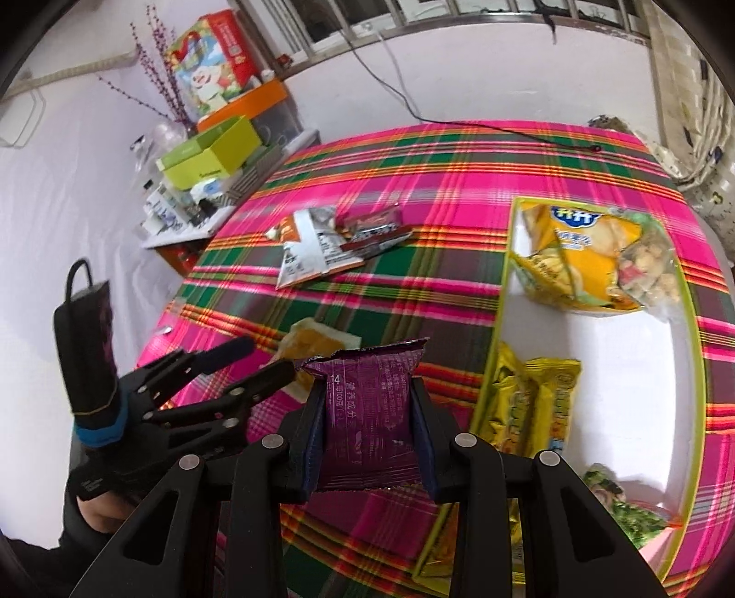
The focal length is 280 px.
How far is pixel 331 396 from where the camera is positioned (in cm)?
10.9

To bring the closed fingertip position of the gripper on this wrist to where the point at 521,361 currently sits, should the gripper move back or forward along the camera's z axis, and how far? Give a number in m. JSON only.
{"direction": "forward", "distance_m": 0.022}

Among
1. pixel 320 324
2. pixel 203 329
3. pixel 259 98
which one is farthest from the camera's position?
pixel 259 98

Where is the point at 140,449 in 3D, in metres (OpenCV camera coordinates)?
(-0.116, 0.070, 0.097)

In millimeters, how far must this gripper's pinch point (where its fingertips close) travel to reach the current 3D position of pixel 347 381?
21

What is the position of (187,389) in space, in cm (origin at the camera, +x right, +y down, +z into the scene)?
(-20.6, 8.8, 26.9)

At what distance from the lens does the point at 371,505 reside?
0.149m

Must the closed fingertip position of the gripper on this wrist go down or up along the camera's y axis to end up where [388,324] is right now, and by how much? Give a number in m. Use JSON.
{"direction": "up", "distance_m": 0.027}

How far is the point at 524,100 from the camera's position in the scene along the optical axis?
442mm

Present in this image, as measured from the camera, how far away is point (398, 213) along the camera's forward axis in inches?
11.15

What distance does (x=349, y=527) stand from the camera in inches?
5.63

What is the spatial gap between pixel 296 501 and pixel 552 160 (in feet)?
1.376

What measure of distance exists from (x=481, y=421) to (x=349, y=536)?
0.112m

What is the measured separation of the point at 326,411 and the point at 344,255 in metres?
0.188

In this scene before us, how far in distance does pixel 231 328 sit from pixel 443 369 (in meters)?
0.234

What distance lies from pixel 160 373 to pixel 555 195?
1.320 ft

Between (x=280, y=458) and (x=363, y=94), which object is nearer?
(x=280, y=458)

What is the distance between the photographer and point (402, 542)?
12.8 centimetres

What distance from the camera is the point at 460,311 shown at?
8.07 inches

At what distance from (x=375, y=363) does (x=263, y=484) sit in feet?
0.225

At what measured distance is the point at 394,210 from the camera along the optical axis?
28.6cm

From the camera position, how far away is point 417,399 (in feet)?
0.339

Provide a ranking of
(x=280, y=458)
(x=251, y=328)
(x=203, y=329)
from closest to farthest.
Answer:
(x=280, y=458) < (x=251, y=328) < (x=203, y=329)

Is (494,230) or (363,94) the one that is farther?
(363,94)

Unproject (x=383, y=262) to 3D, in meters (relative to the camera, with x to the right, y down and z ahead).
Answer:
(0.016, -0.048, 0.265)

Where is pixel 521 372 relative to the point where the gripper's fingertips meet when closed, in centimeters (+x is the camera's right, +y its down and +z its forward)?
(8.7, -0.3, 1.2)

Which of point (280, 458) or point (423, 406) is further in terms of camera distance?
point (423, 406)
